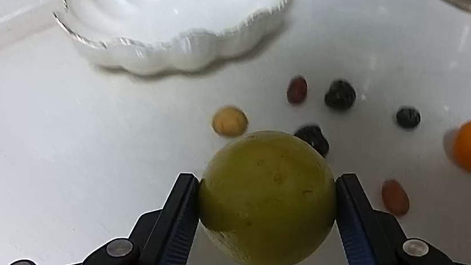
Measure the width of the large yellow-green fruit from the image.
4.4 centimetres.
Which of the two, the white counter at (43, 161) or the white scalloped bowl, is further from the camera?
The white scalloped bowl.
